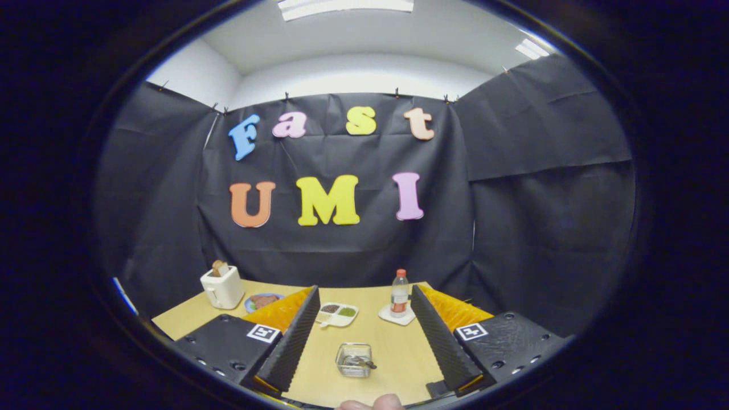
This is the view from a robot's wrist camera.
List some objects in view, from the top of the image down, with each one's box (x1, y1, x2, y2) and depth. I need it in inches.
- black curtain: [199, 93, 473, 296]; 43.3 in
- colorful foam letter: [346, 106, 376, 135]; 43.5 in
- colorful foam letter: [404, 108, 435, 140]; 44.8 in
- colorful foam letter: [272, 112, 307, 138]; 40.9 in
- colorful foam letter: [228, 114, 260, 161]; 38.3 in
- colorful foam letter: [392, 173, 424, 220]; 41.9 in
- colorful foam letter: [296, 175, 360, 226]; 41.2 in
- colorful foam letter: [230, 182, 276, 228]; 36.5 in
- plastic bottle: [390, 269, 409, 318]; 21.4 in
- white divided plate: [316, 302, 358, 327]; 20.9 in
- white divided plate: [378, 304, 416, 326]; 22.9 in

